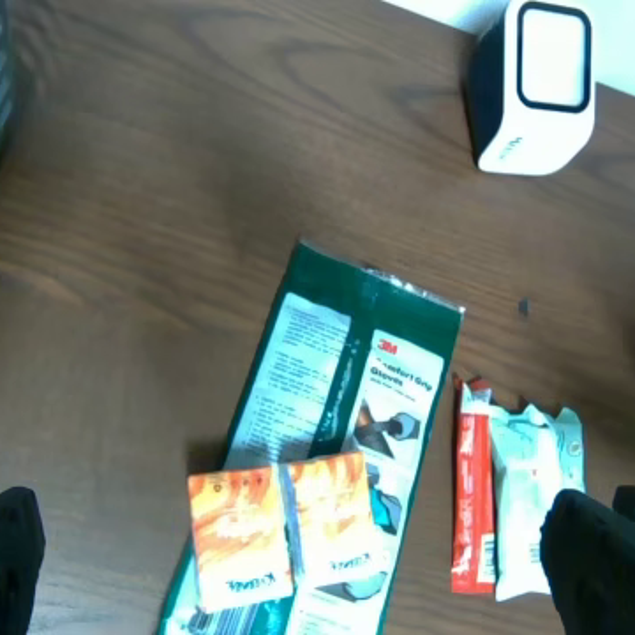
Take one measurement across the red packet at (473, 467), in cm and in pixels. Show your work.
Physical span ≈ 14.7 cm
Edges: (473, 381), (473, 593)
Span in the image = 593 - 381 = 212 px
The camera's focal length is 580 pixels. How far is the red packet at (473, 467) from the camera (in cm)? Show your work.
Distance = focal length × physical span / span in the image = 580 × 14.7 / 212 = 40.2 cm
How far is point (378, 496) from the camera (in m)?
0.387
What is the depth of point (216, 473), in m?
0.340
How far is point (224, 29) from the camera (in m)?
0.479
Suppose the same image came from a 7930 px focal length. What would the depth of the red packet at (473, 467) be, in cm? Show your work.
Distance = focal length × physical span / span in the image = 7930 × 14.7 / 212 = 549.9 cm
